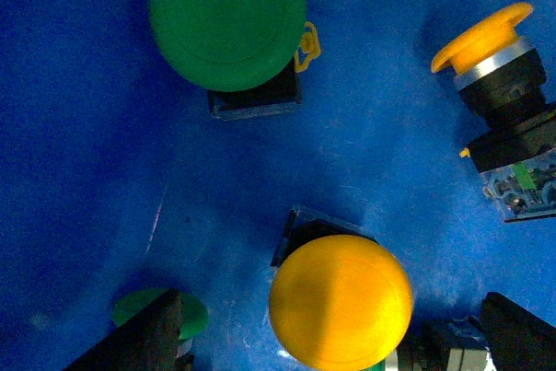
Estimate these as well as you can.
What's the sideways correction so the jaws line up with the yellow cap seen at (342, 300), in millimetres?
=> Right 4 millimetres
